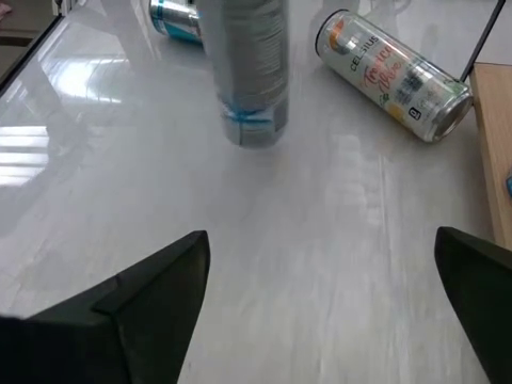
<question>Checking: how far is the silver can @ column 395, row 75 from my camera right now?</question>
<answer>About 11.9 inches</answer>
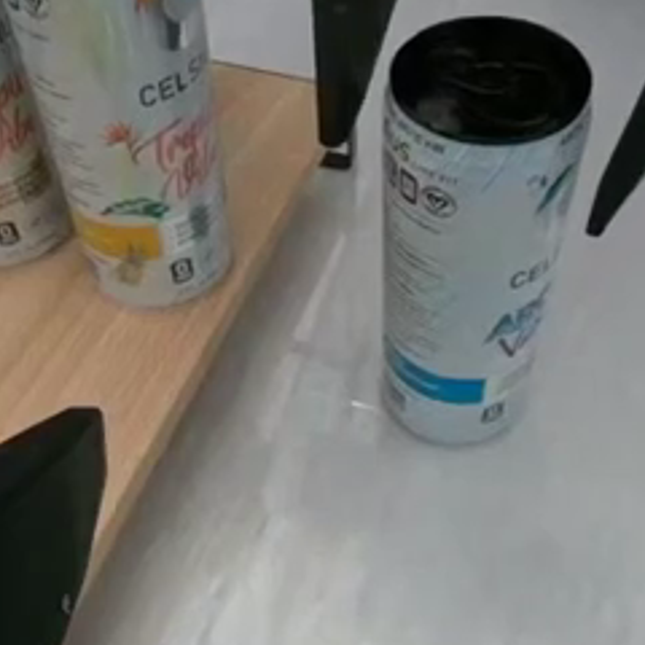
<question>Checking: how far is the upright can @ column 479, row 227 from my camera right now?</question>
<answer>About 9.4 inches</answer>
